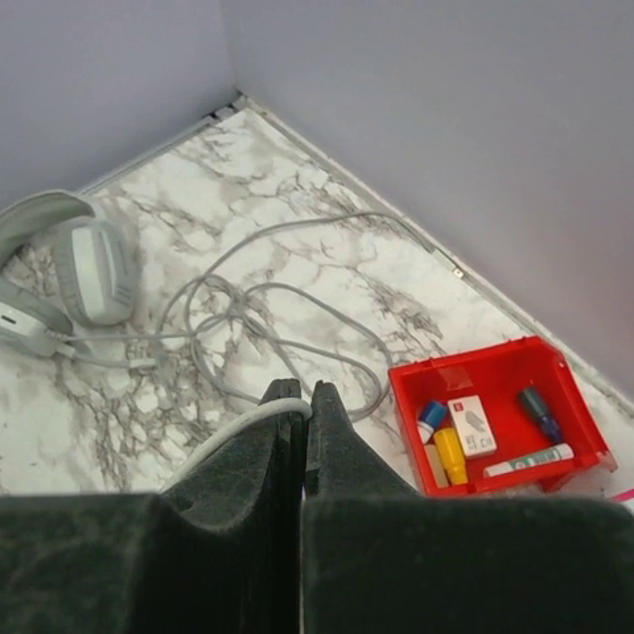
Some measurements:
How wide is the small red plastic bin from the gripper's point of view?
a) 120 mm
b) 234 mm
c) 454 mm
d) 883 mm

a) 120 mm

